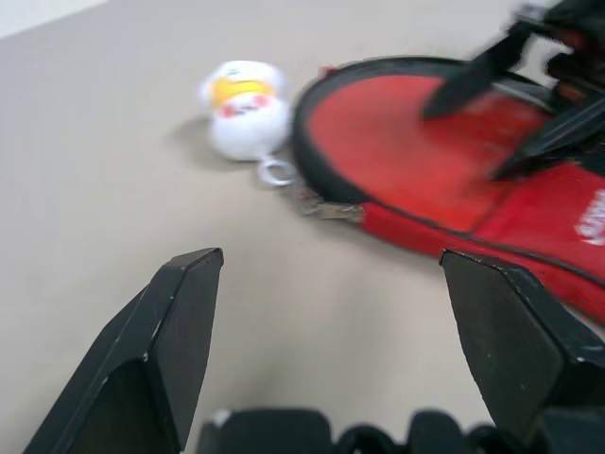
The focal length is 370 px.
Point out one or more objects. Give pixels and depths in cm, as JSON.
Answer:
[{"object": "zipper", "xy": [276, 172], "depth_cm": 22.6}, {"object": "case", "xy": [529, 202], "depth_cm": 17.7}]

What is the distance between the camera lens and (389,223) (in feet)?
0.553

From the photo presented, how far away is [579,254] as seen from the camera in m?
0.158

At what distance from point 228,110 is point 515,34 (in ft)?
0.557

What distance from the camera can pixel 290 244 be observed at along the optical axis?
0.626 feet

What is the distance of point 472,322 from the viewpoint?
0.087m

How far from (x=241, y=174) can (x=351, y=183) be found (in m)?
0.075

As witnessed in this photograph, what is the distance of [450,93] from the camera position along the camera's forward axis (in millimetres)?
231

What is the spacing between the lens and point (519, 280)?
2.89 inches

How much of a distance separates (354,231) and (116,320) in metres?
0.145

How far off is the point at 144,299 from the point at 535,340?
0.070 meters

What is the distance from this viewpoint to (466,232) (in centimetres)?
16.6

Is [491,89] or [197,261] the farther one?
[491,89]

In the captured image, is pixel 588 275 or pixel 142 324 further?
pixel 588 275

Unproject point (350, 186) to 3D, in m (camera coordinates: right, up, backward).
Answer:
(0.023, 0.020, -0.181)

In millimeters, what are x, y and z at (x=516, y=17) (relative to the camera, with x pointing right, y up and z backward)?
(121, 119, -209)

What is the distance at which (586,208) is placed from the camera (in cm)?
17.4

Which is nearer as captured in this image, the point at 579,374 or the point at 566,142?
the point at 579,374
